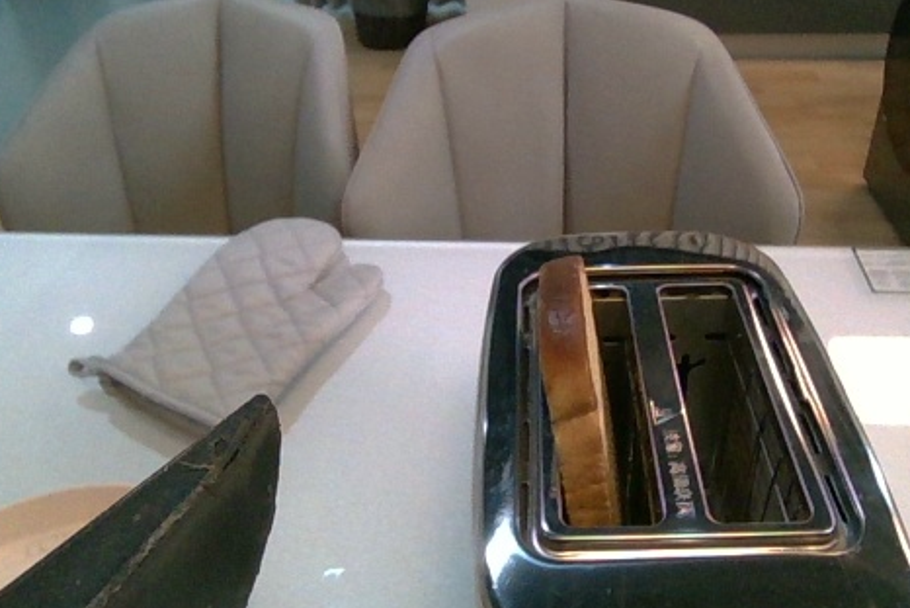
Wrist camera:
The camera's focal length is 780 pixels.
<question>The toaster at (690, 558) sideways from the fingers: how far, in m?</question>
<answer>Right by 0.043 m.</answer>
<question>Would a 0.14 m advance of the TCP along its approach vector fall short of the toaster at (690, 558)?</question>
<answer>No.</answer>
<question>From the fingertips, how far forward (along the gripper axis) is the bread at (579, 386), in m?</question>
<answer>~0.145 m.</answer>
<question>My hand camera: how far up or down to the toaster at (690, 558) from my aim, in m?</question>
<answer>Down by 0.144 m.</answer>
